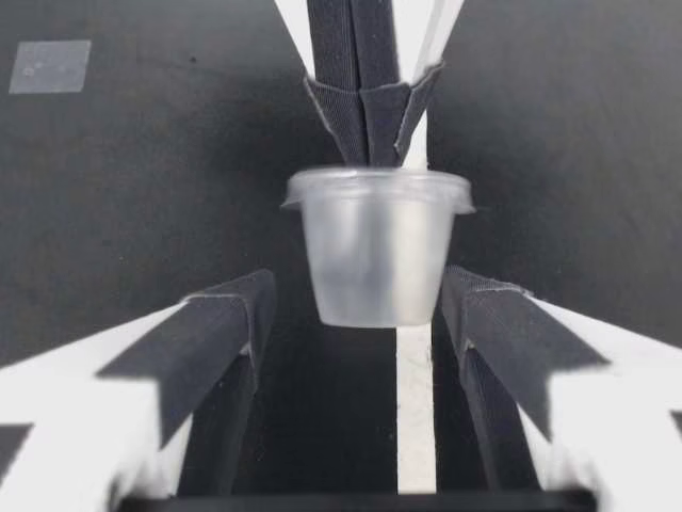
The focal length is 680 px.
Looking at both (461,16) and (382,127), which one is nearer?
(382,127)

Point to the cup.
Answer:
(375, 249)

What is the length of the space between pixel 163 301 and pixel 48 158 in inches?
2.25

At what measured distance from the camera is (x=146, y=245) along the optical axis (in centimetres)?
18.5

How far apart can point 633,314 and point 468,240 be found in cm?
4.6

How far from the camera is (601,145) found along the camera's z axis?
0.192 metres

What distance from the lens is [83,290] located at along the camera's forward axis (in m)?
0.181

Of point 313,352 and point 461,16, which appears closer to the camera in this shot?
point 313,352

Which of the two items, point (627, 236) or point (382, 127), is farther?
point (627, 236)

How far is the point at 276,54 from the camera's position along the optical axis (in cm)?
20.5

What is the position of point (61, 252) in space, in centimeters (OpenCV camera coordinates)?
(-8.2, 0.0, 18.5)

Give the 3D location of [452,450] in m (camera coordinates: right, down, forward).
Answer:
(0.022, 0.048, 0.165)

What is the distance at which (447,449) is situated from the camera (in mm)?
165

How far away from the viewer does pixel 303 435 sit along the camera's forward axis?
6.58 inches

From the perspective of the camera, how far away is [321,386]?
6.73 inches

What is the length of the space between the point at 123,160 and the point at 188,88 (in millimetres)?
29

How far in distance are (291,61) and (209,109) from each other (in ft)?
0.094

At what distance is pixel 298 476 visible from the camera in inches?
6.45
